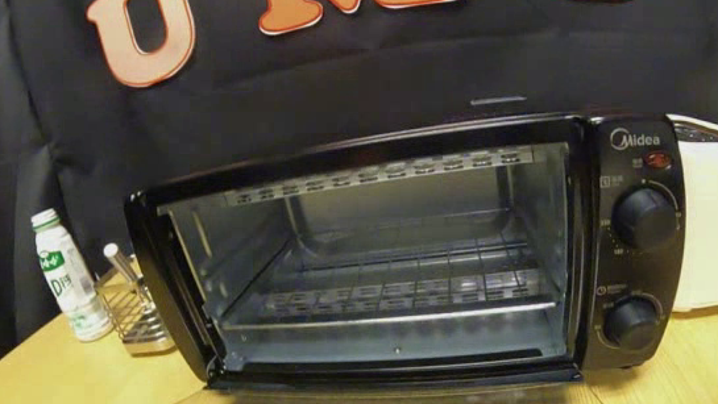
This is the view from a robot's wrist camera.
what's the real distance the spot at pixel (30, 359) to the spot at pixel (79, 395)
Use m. Around 0.179 meters.
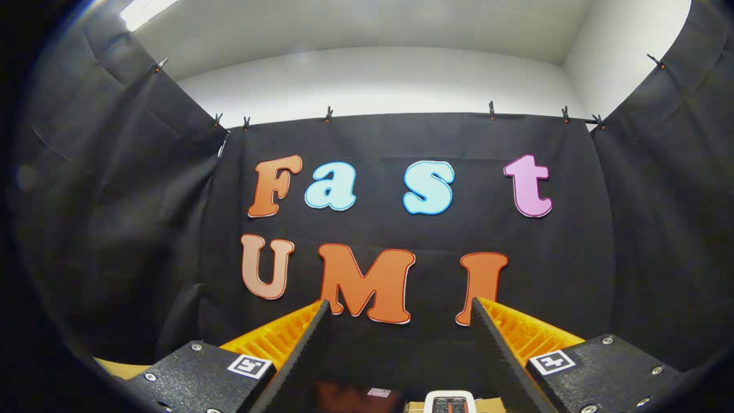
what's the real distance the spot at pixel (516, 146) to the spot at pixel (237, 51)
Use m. Around 3.097 meters.
